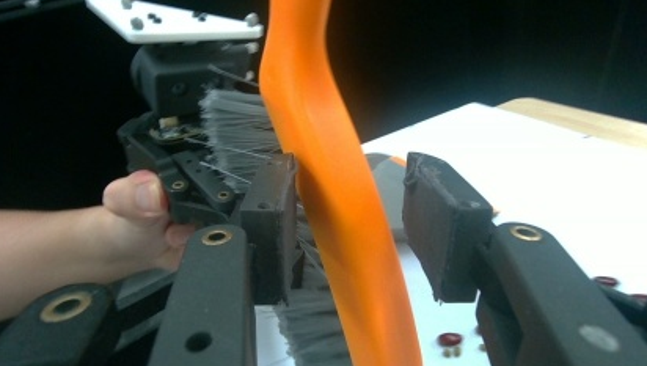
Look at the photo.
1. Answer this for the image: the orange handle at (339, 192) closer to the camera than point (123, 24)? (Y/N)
Y
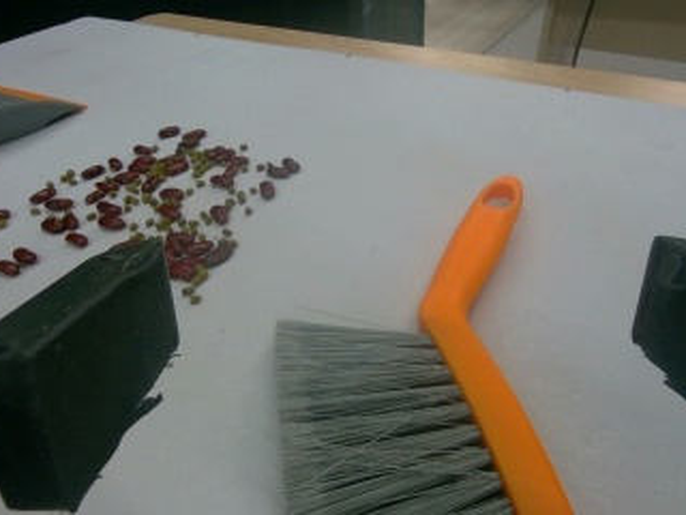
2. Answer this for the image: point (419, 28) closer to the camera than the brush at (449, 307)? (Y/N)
N
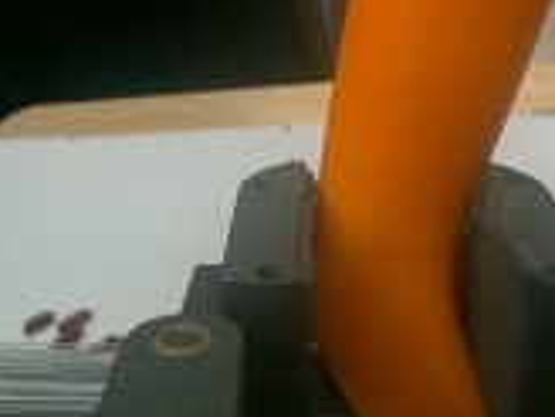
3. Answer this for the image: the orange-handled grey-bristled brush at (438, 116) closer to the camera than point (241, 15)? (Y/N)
Y
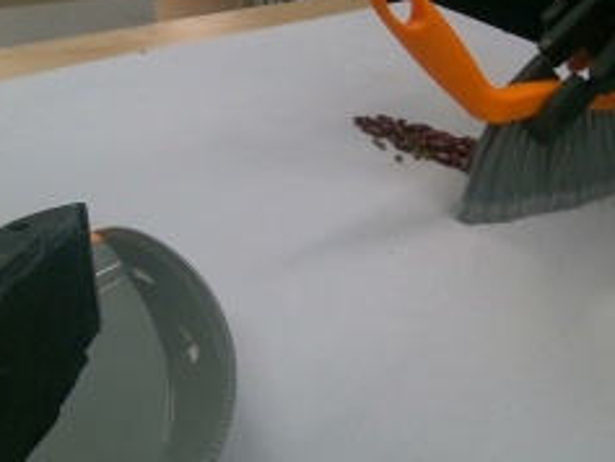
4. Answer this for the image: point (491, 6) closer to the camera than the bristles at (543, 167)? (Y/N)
N
